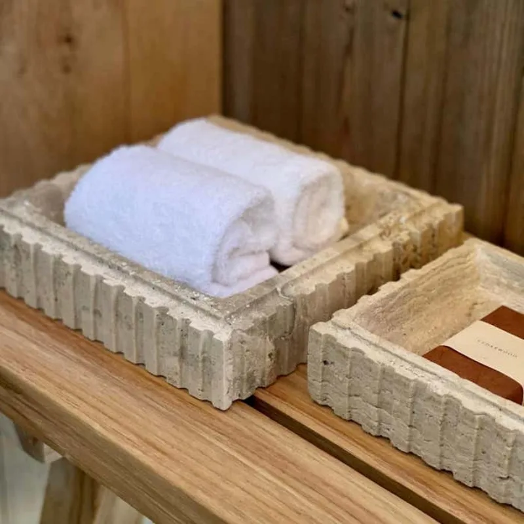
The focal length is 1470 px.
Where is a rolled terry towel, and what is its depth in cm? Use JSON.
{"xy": [176, 218], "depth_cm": 96.1}
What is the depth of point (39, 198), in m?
1.046
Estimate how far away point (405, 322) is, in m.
0.941
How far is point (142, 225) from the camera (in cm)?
97.7
